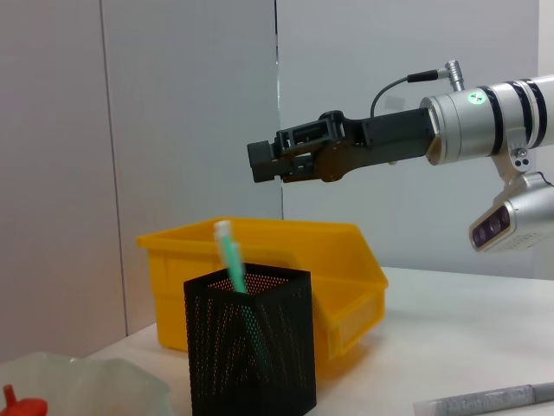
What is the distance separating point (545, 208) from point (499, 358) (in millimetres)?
161

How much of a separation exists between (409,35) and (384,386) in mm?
555

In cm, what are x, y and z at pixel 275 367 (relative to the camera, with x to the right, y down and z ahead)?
(0.3, 11.3, 37.8)

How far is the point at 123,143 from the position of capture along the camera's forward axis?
0.579 metres

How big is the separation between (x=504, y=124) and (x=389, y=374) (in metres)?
0.236

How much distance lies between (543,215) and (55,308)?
0.437m

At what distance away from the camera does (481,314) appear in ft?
2.015

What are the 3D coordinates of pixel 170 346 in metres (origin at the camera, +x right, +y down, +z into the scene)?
(-0.103, 0.140, 0.545)

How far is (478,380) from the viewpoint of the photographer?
457mm

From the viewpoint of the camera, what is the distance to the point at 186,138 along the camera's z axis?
677 mm

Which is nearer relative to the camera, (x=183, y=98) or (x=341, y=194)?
(x=183, y=98)

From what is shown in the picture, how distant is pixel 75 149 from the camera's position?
0.523 metres

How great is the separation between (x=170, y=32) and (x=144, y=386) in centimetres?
44.5

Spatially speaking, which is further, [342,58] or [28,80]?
[342,58]

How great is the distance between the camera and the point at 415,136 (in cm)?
44.0

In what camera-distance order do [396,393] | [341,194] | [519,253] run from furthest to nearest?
[341,194] → [519,253] → [396,393]

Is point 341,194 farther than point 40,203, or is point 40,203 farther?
point 341,194

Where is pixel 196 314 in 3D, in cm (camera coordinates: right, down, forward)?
(-5.5, 7.7, 39.1)

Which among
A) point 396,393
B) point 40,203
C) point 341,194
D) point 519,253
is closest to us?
point 396,393

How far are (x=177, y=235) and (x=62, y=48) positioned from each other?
0.215 metres

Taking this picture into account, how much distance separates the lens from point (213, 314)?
380mm

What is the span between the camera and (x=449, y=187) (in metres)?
0.810

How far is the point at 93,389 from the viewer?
0.382 m
